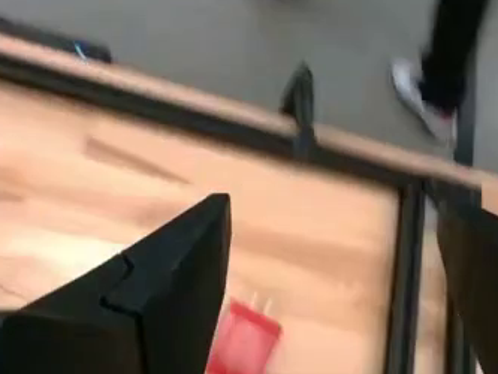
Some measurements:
Q: Is the gripper going to be short of the red plug-in charger block even after moving 100 millimetres in the direction it points?
A: yes
Q: what's the side-to-side gap from the fingers to the red plug-in charger block
Measure in millimetres. Tell me briefly.
A: Maybe 44 millimetres to the left.
